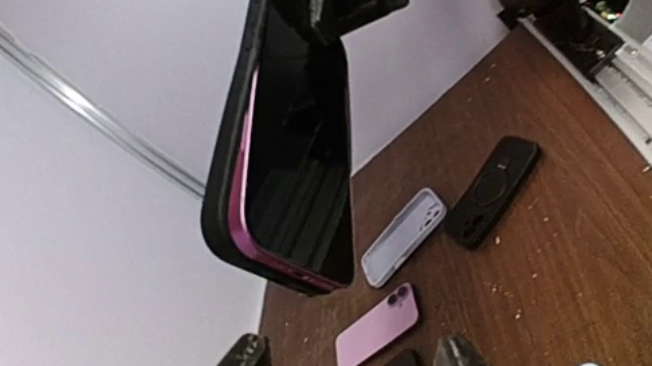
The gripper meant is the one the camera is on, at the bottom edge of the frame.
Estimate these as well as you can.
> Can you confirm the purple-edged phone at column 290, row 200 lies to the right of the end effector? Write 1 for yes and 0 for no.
0
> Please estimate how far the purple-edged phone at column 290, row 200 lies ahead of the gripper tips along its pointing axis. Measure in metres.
0.074 meters.
